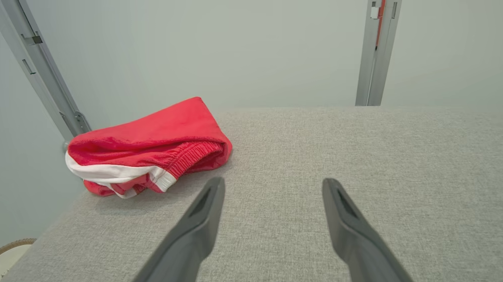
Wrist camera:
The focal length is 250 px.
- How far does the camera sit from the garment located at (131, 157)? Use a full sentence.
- From where the picture was taken, the garment located at (131, 157) is about 22.6 cm away.
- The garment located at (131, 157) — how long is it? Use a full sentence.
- At its longest, the garment located at (131, 157) measures roughly 14.2 cm.
